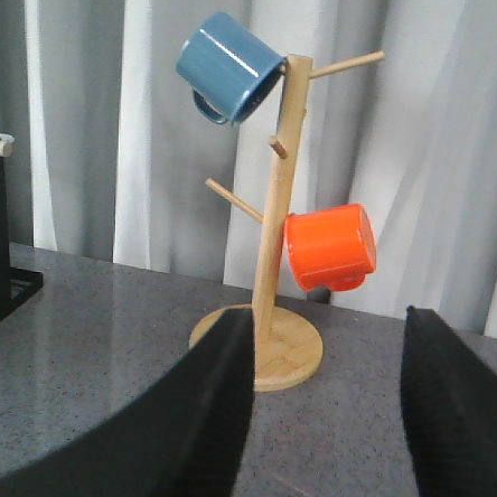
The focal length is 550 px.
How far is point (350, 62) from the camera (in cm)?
45.5
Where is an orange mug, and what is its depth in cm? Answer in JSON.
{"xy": [329, 244], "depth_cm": 47.6}
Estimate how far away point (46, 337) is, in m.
0.522
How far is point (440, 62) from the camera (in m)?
0.534
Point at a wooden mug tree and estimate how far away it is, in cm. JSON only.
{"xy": [302, 345], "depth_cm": 55.1}
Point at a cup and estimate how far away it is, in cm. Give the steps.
Position in the image: (231, 68)
Endpoints: (185, 41), (261, 100)
Size in pixels = sqrt((261 - 185)^2 + (100 - 41)^2) = 96 px
Physical size: about 7.8 cm
Distance from the camera = focal length * physical size / size in pixels = 550 * 7.8 / 96 = 44.7 cm
